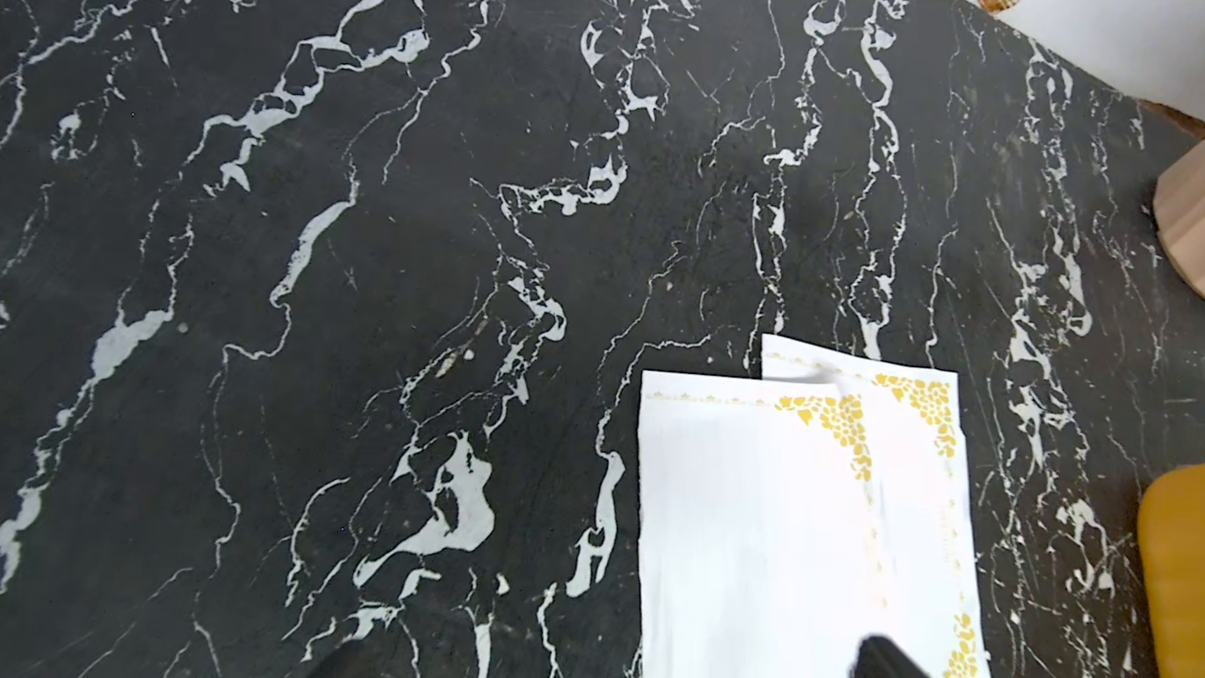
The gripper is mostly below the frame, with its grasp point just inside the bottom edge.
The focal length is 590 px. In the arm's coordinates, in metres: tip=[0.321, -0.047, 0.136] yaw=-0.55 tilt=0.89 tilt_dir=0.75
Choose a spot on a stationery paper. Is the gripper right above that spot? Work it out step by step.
Stationery paper: at (920, 479)
Going straight down, the gripper lands at: (507, 627)
Offset right in the picture ≈ 0.181 m
Offset up in the picture ≈ 0.055 m
Picture right, in the arm's axes = (cos(yaw), sin(yaw)) = (cos(-0.55), sin(-0.55)) = (0.853, -0.523)
Picture up, in the arm's axes = (-sin(yaw), cos(yaw)) = (0.523, 0.853)
Move = offset right × picture right + offset up × picture up = 0.181 × (0.853, -0.523) + 0.055 × (0.523, 0.853) = (0.183, -0.048) m
Goal = tip + move = (0.321, -0.047) + (0.183, -0.048) = (0.504, -0.095) m
Distance to move = √(0.183² + (-0.048)²) = 0.189 m
Lined up (within 0.02 m)? 0.189 ≥ 0.02, so no
